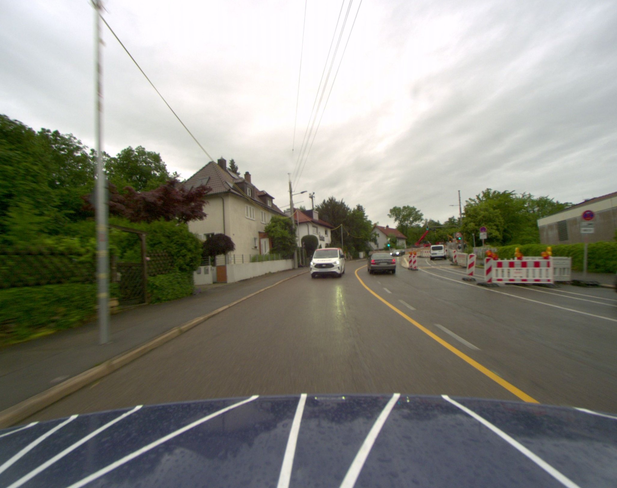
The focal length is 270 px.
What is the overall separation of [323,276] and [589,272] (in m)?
13.3

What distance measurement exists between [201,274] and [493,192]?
6306cm

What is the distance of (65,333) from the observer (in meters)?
5.78

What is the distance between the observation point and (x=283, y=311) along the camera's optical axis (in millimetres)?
8204

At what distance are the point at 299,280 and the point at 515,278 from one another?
36.1 feet

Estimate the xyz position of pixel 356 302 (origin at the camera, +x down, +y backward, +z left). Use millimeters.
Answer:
(1919, -8925, -1545)

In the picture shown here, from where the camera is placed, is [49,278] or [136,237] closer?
[49,278]

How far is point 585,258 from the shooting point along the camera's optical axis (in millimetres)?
13301

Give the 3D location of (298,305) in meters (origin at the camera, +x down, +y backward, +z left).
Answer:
(2.05, -9.00, 0.35)

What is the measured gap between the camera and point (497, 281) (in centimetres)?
1118

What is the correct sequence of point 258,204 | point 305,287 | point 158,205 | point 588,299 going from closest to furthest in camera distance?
point 588,299 → point 305,287 → point 158,205 → point 258,204

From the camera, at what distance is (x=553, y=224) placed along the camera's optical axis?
3065 cm

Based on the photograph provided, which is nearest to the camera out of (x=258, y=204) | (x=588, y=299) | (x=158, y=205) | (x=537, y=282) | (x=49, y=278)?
(x=49, y=278)

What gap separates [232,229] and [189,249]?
1228 centimetres

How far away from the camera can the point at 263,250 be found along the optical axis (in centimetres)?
2733

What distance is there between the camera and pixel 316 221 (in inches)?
1739

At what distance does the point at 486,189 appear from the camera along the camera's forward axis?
59.6 m

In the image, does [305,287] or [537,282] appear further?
[305,287]

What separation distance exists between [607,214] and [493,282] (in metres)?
22.1

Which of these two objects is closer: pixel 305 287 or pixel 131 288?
pixel 131 288

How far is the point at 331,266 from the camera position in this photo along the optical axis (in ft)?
59.9

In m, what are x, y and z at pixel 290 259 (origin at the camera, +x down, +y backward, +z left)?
(1.55, -27.27, 1.85)

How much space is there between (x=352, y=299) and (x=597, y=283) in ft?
32.2
